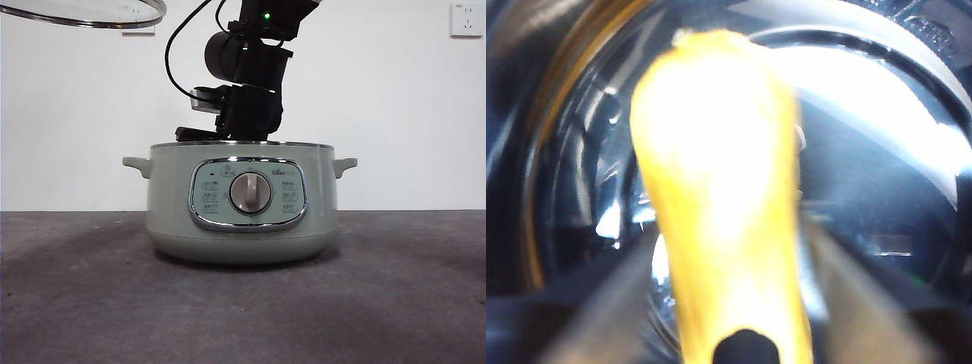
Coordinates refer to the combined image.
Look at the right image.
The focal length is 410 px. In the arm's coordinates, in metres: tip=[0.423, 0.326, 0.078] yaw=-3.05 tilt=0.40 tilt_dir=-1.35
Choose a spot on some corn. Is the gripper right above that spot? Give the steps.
Corn: pixel (717, 185)
Where the gripper would land: (740, 225)
Offset right in the picture ≈ -0.005 m
Offset up in the picture ≈ 0.015 m
Picture right, in the arm's axes = (cos(yaw), sin(yaw)) = (cos(-3.05), sin(-3.05)) = (-0.996, -0.091)
Picture up, in the arm's axes = (-sin(yaw), cos(yaw)) = (0.091, -0.996)
Move = offset right * picture right + offset up * picture up = -0.005 * (-0.996, -0.091) + 0.015 * (0.091, -0.996) = (0.006, -0.014) m
Target = tip + move = (0.423, 0.326) + (0.006, -0.014) = (0.429, 0.312) m
Distance to move = sqrt(0.006^2 + (-0.014)^2) = 0.015 m
Lined up (within 0.02 m)? 0.015 < 0.02, so yes
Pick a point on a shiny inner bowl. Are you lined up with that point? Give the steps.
Shiny inner bowl: pixel (896, 158)
Where the gripper would land: (740, 225)
Offset right in the picture ≈ 0.059 m
Offset up in the picture ≈ 0.024 m
Picture right, in the arm's axes = (cos(yaw), sin(yaw)) = (cos(-3.05), sin(-3.05)) = (-0.996, -0.091)
Picture up, in the arm's axes = (-sin(yaw), cos(yaw)) = (0.091, -0.996)
Move = offset right * picture right + offset up * picture up = 0.059 * (-0.996, -0.091) + 0.024 * (0.091, -0.996) = (-0.057, -0.029) m
Target = tip + move = (0.423, 0.326) + (-0.057, -0.029) = (0.366, 0.297) m
Distance to move = sqrt((-0.057)^2 + (-0.029)^2) = 0.064 m
Lined up (within 0.02 m)? 0.064 >= 0.02, so no
